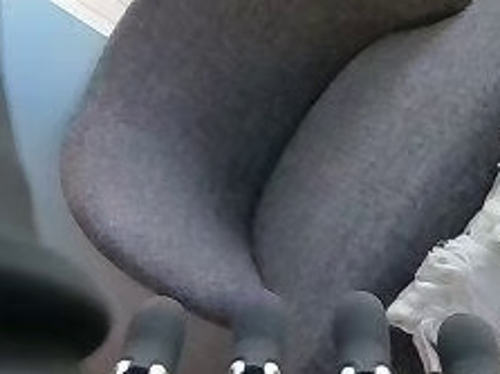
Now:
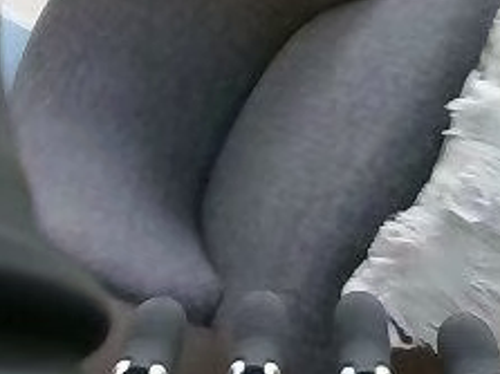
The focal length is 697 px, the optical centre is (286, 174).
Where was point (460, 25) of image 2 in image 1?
out of view
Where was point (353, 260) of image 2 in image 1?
[399, 283]
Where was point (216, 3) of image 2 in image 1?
[283, 21]
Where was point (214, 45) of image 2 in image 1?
[278, 61]
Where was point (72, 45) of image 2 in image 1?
[145, 54]
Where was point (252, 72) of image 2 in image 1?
[313, 89]
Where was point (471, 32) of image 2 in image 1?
out of view
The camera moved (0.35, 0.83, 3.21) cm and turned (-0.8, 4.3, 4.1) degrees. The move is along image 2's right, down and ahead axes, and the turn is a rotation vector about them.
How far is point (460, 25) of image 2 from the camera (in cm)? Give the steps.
In image 1: out of view, so can't triangulate
Estimated depth ~ 77.6 cm
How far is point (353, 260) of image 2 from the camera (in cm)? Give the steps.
In image 1: (399, 283)
Lens distortion: small
Corrected for the turn = (399, 283) rotated by (0.8, -4.3, -4.1) degrees = (353, 266)
Shift in y = 266 - 260 = 6 px, too small to triangulate
Estimated depth ~ 76.5 cm
